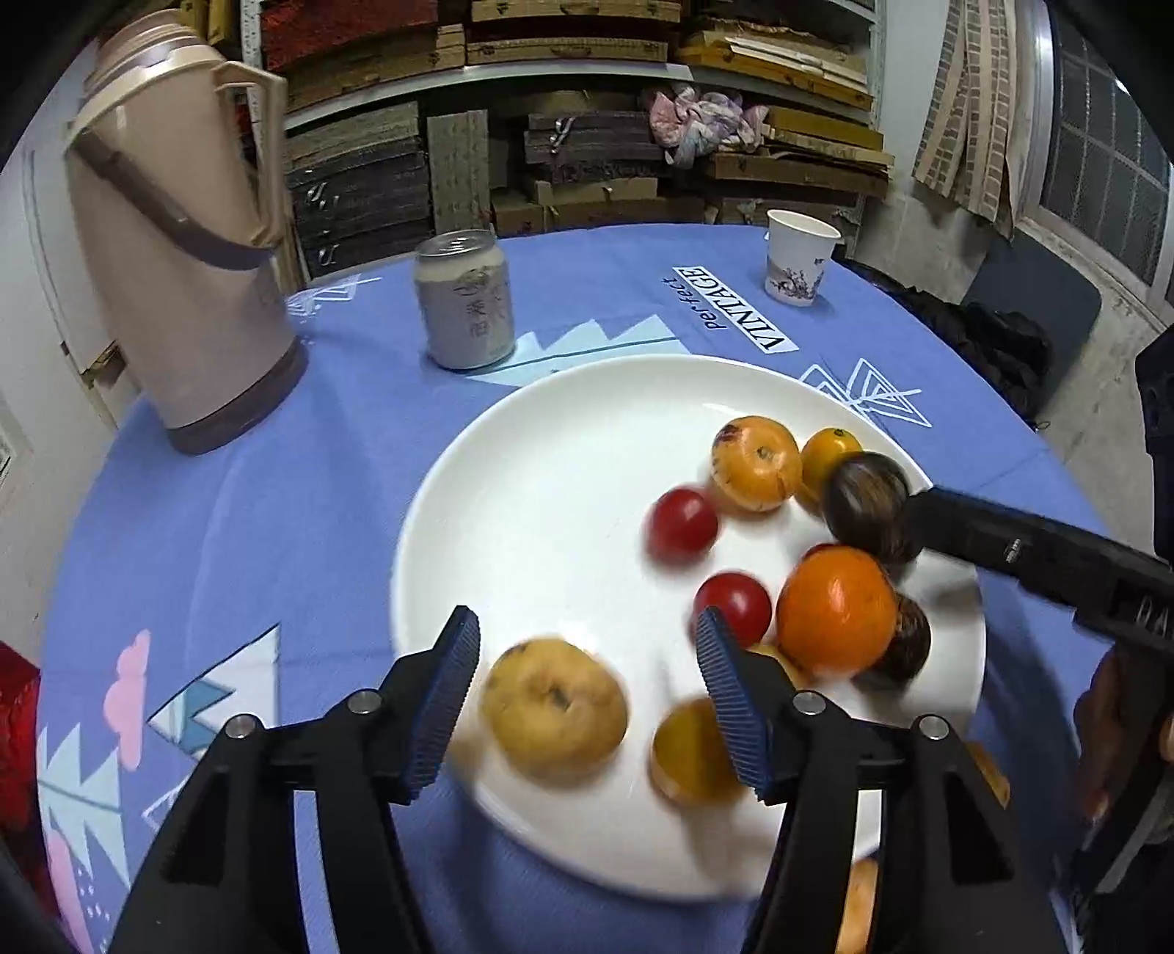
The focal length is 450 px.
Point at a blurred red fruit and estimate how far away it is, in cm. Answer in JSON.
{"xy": [681, 523], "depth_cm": 17.6}
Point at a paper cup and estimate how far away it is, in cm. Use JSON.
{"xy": [800, 257], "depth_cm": 34.0}
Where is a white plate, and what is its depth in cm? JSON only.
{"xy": [558, 441], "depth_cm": 23.0}
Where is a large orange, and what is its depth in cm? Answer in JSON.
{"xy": [837, 613], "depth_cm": 12.6}
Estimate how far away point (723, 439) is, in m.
0.20
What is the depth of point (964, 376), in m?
0.32
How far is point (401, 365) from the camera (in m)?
0.31
